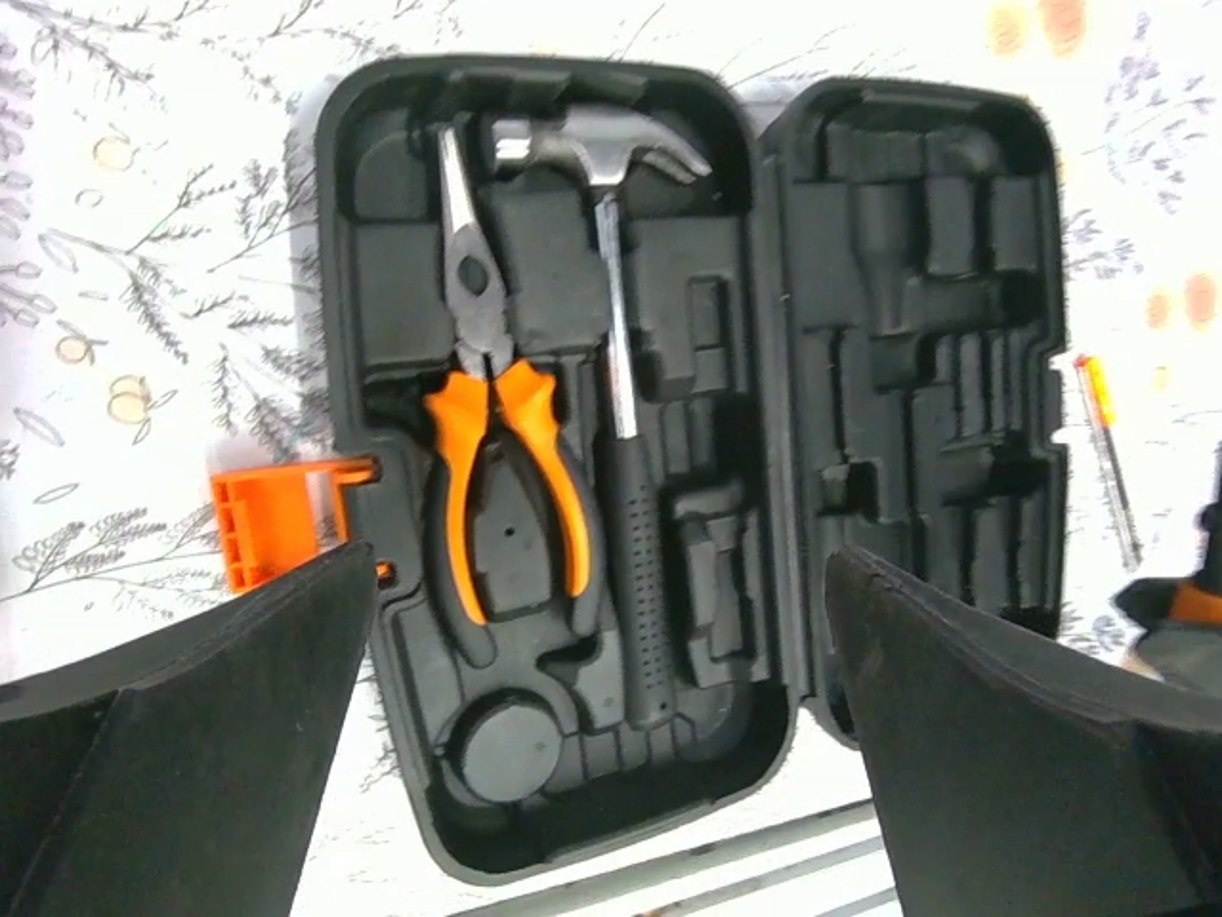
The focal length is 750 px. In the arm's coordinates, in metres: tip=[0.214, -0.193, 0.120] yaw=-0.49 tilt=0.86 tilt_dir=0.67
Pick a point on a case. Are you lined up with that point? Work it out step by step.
Case: at (846, 300)
Going straight down, the gripper lands at: (476, 499)
Error right in the picture ≈ 0.149 m
Error up in the picture ≈ 0.069 m
Picture right, in the arm's axes = (cos(yaw), sin(yaw)) = (cos(-0.49), sin(-0.49)) = (0.882, -0.471)
Picture up, in the arm's axes = (-sin(yaw), cos(yaw)) = (0.471, 0.882)
Move = error right × picture right + error up × picture up = 0.149 × (0.882, -0.471) + 0.069 × (0.471, 0.882) = (0.164, -0.009) m
New position = tip + move = (0.214, -0.193) + (0.164, -0.009) = (0.378, -0.202) m
Distance to move = √(0.164² + (-0.009)²) = 0.164 m
Lined up (within 0.02 m)? 0.164 ≥ 0.02, so no
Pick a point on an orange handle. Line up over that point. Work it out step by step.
Orange handle: at (524, 390)
Going straight down, the gripper lands at: (476, 499)
Error right in the picture ≈ 0.014 m
Error up in the picture ≈ 0.033 m
Picture right, in the arm's axes = (cos(yaw), sin(yaw)) = (cos(-0.49), sin(-0.49)) = (0.882, -0.471)
Picture up, in the arm's axes = (-sin(yaw), cos(yaw)) = (0.471, 0.882)
Move = error right × picture right + error up × picture up = 0.014 × (0.882, -0.471) + 0.033 × (0.471, 0.882) = (0.028, 0.023) m
New position = tip + move = (0.214, -0.193) + (0.028, 0.023) = (0.242, -0.170) m
Distance to move = √(0.028² + 0.023²) = 0.036 m
Already lined up (within 0.02 m)? 0.036 ≥ 0.02, so no
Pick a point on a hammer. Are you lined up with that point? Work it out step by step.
Hammer: at (596, 142)
Going straight down, the gripper lands at: (476, 499)
Error right in the picture ≈ 0.038 m
Error up in the picture ≈ 0.111 m
Picture right, in the arm's axes = (cos(yaw), sin(yaw)) = (cos(-0.49), sin(-0.49)) = (0.882, -0.471)
Picture up, in the arm's axes = (-sin(yaw), cos(yaw)) = (0.471, 0.882)
Move = error right × picture right + error up × picture up = 0.038 × (0.882, -0.471) + 0.111 × (0.471, 0.882) = (0.086, 0.080) m
New position = tip + move = (0.214, -0.193) + (0.086, 0.080) = (0.300, -0.113) m
Distance to move = √(0.086² + 0.080²) = 0.117 m
Lined up (within 0.02 m)? 0.117 ≥ 0.02, so no
